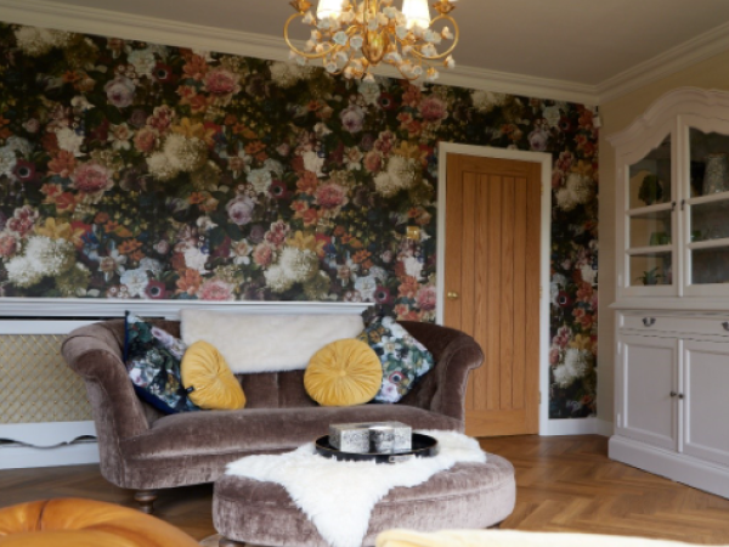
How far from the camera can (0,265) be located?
400 cm

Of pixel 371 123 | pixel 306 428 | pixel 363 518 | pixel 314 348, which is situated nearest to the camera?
pixel 363 518

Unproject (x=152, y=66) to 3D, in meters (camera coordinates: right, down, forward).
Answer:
(-1.18, -1.16, 4.26)

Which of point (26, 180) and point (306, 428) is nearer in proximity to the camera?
point (306, 428)

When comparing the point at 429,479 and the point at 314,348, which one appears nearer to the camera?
the point at 429,479

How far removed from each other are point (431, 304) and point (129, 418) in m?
2.24

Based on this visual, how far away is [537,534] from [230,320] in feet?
10.7

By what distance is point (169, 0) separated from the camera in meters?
3.91

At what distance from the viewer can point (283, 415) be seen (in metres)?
3.26

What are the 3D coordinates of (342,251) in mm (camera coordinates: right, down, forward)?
(-134, -137, 4553)

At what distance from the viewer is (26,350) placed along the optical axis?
13.0 feet

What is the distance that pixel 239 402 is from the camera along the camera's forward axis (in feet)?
11.4

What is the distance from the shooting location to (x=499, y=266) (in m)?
4.92

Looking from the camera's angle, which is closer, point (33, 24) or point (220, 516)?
point (220, 516)

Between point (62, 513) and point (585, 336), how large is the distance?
4.36 m

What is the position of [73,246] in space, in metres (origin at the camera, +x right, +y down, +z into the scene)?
(-1.55, -0.15, 4.10)

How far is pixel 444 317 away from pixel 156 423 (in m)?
2.16

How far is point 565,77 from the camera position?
193 inches

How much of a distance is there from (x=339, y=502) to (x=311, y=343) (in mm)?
1783

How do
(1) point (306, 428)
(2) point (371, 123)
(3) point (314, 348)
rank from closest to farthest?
1. (1) point (306, 428)
2. (3) point (314, 348)
3. (2) point (371, 123)

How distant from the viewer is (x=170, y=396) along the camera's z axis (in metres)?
3.29

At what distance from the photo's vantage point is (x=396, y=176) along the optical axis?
4697mm

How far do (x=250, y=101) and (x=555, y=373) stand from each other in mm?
2667
